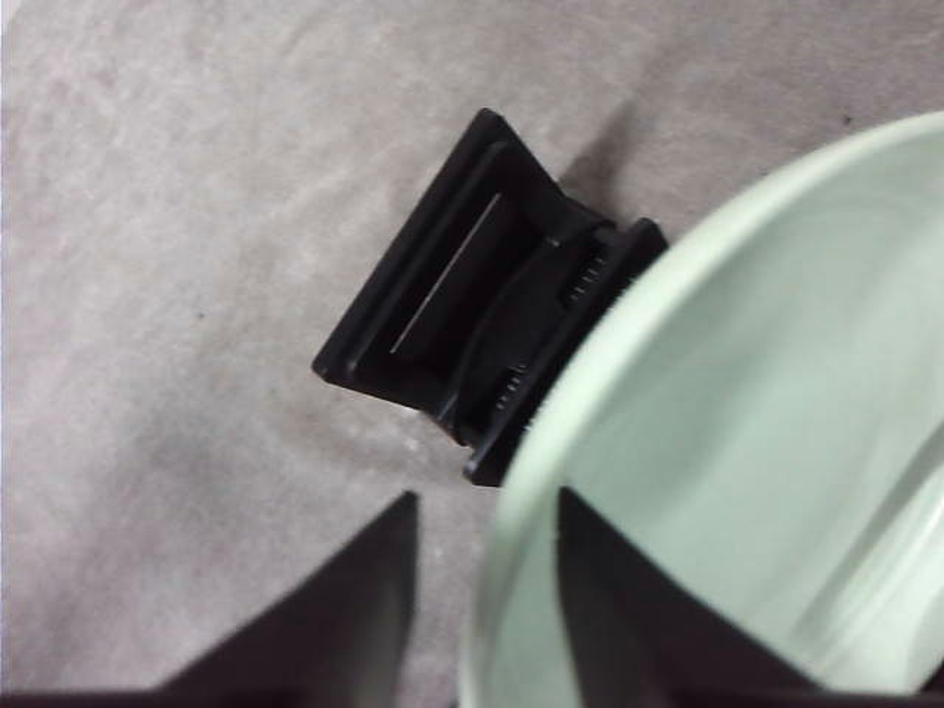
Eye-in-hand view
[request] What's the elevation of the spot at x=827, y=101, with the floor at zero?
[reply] 0 millimeters
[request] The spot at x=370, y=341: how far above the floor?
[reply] 74 millimeters
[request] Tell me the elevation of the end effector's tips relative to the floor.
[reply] 160 millimeters
